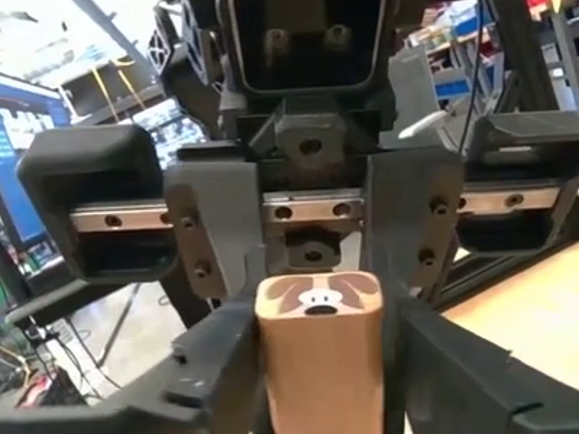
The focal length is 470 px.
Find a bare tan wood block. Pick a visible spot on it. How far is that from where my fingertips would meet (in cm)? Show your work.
Where the fingertips would meet: pixel (337, 318), depth ≈ 11.0 cm
Bare tan wood block: pixel (320, 310), depth ≈ 9.1 cm
Ahead = object depth - fingertip depth = 9.1 - 11.0 = -1.9 cm
Right of the fingertips ≈ -0.5 cm
Down from the fingertips ≈ -0.5 cm
Distance = sqrt(ahead^2 + right^2 + down^2) = sqrt((-1.9)^2 + (-0.5)^2 + (-0.5)^2) = 2.0 cm
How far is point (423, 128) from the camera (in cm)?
210.0
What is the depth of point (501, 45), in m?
0.533
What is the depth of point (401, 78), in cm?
221.0
